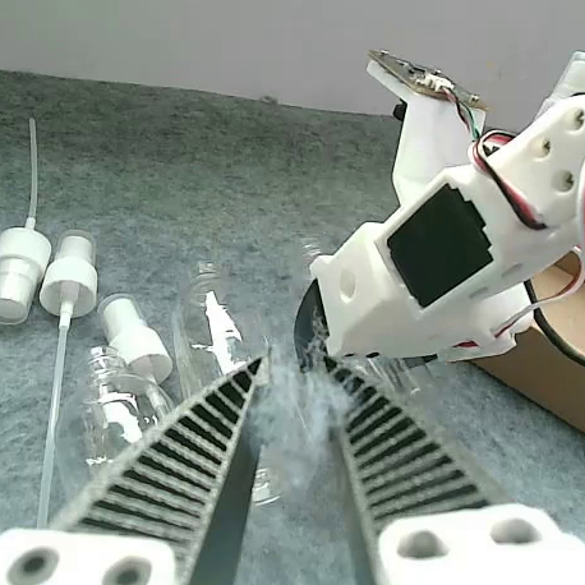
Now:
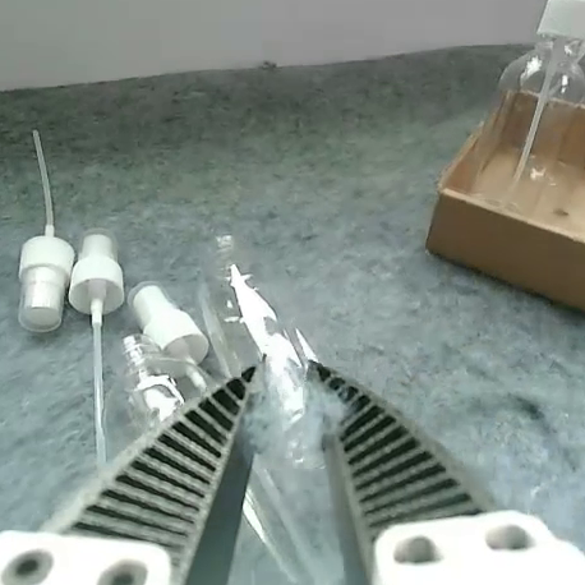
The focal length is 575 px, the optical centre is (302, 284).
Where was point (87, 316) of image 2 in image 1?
[55, 317]
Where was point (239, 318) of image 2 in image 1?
[207, 346]
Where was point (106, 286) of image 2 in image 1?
[79, 290]
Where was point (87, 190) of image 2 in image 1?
[73, 188]
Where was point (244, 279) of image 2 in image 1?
[220, 308]
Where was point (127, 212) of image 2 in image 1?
[110, 217]
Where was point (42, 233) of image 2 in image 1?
[22, 224]
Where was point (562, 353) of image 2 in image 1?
[501, 433]
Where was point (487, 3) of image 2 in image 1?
[482, 86]
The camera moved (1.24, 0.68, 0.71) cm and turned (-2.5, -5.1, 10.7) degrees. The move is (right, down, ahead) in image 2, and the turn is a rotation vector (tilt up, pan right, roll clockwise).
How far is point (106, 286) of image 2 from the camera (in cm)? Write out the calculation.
Same point in image 1: (79, 290)
Lens distortion: small
Without the rotation = (79, 290) rotated by (2.5, 5.1, -10.7) degrees = (138, 301)
Parallax in x = 138 − 106 = 32 px
Pixels from centre = 138 − 302 = -164 px
Depth = (focal length × move right − pixels from centre × move ahead) / parallax = (575 × 1.24 − (-164) × 0.71) / 32 = (713 − (-116.44)) / 32 = 829.44 / 32 = 25.9 cm
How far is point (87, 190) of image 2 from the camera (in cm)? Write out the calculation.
Same point in image 1: (73, 188)
Lens distortion: small
Without the rotation = (73, 188) rotated by (2.5, 5.1, -10.7) degrees = (113, 204)
Parallax in x = 113 − 87 = 26 px
Pixels from centre = 113 − 302 = -189 px
Depth = (focal length × move right − pixels from centre × move ahead) / parallax = (575 × 1.24 − (-189) × 0.71) / 26 = (713 − (-134.19)) / 26 = 847.19 / 26 = 32.6 cm
